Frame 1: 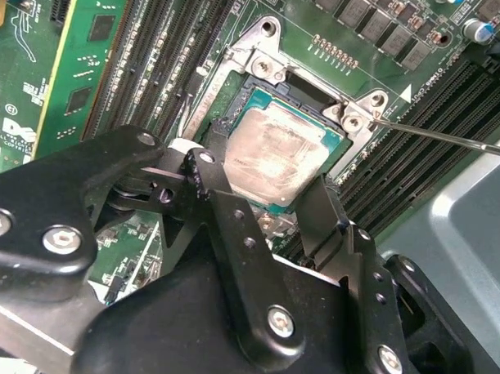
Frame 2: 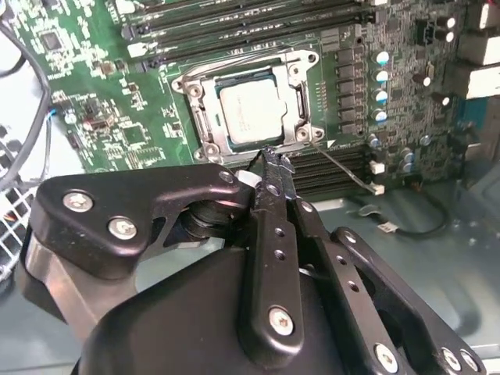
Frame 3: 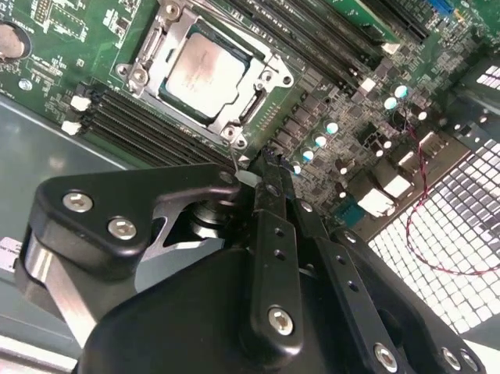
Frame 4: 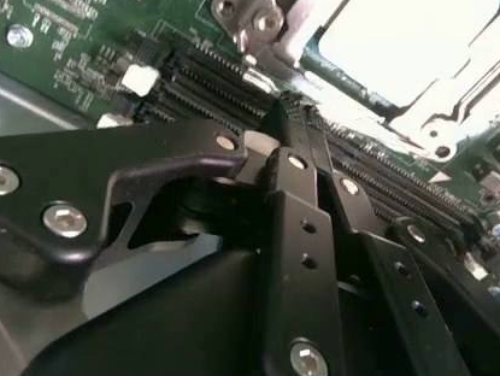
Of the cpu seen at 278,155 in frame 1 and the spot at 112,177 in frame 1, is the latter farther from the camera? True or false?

False.

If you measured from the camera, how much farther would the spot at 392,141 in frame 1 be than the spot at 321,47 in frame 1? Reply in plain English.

Taking the spot at 321,47 in frame 1 as the reference, the spot at 392,141 in frame 1 is farther away by 2.4 centimeters.

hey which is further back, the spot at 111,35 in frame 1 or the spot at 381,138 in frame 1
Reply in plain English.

Ranking the spot at 111,35 in frame 1 and the spot at 381,138 in frame 1 by depth, the farther comes out as the spot at 381,138 in frame 1.

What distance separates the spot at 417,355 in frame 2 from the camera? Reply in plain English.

The spot at 417,355 in frame 2 appears at a camera distance of 8.2 centimeters.

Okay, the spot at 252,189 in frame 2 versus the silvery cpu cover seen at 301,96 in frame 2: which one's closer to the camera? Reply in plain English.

Of the spot at 252,189 in frame 2 and the silvery cpu cover seen at 301,96 in frame 2, the camera is closer to the spot at 252,189 in frame 2.

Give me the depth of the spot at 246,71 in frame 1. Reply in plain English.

The z-distance from the camera to the spot at 246,71 in frame 1 is 13.3 centimeters.

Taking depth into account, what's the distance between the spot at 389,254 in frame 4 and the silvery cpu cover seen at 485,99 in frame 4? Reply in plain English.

A straight line from the spot at 389,254 in frame 4 to the silvery cpu cover seen at 485,99 in frame 4 would be 8.7 centimeters long.

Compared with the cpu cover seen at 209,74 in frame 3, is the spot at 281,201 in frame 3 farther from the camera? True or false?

False.

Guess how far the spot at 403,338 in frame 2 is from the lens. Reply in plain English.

The spot at 403,338 in frame 2 appears at a camera distance of 9.0 centimeters.

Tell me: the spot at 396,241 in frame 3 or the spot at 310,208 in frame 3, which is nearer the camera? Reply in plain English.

Between the spot at 396,241 in frame 3 and the spot at 310,208 in frame 3, the one that comes first in depth is the spot at 310,208 in frame 3.

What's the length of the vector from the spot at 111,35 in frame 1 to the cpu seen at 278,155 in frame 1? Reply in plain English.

As the crow flies, the spot at 111,35 in frame 1 to the cpu seen at 278,155 in frame 1 is 8.3 centimeters.

